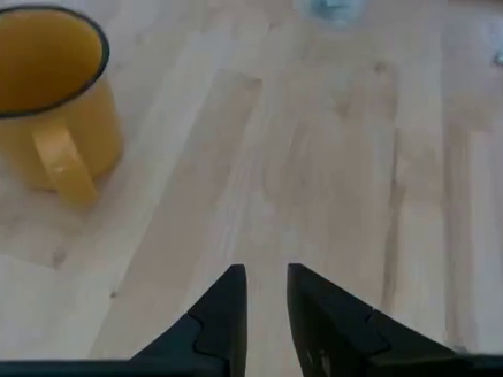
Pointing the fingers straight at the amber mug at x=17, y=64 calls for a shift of 179 mm left and 64 mm up.
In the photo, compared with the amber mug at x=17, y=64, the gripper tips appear lower.
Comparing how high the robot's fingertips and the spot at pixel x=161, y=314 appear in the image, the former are higher.
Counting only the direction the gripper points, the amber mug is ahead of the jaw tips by 218 mm.
